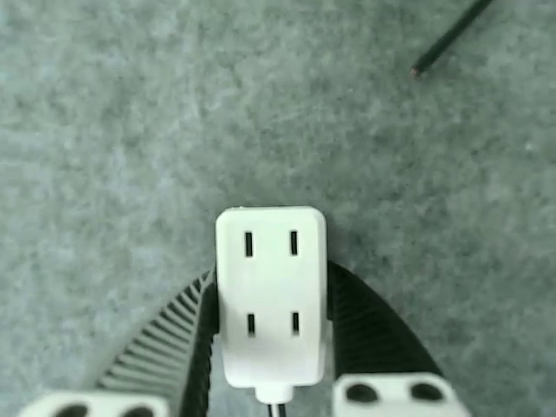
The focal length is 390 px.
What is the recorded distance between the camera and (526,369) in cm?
12.5

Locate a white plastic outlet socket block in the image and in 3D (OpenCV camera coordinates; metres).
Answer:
(271,300), at (0.000, 0.024, 0.101)

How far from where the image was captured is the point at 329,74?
10.6 centimetres

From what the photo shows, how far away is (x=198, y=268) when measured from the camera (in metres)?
0.117

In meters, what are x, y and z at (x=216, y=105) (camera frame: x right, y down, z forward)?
(-0.014, -0.027, 0.107)

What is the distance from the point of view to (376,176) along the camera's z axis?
0.112m

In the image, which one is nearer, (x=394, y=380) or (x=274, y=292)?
(x=394, y=380)

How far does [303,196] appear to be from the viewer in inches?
4.45

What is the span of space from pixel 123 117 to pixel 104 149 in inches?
0.42

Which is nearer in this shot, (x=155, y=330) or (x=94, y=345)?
(x=155, y=330)

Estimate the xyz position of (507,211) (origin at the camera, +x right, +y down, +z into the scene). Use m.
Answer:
(0.068, 0.002, 0.114)

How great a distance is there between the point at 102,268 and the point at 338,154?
0.077 metres

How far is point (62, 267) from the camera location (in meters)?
0.118

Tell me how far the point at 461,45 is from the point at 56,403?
12.1 cm

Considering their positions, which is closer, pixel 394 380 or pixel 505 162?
pixel 394 380

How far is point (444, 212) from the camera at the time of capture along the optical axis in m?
0.114

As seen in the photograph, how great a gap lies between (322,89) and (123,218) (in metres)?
0.067

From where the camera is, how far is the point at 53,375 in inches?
4.91
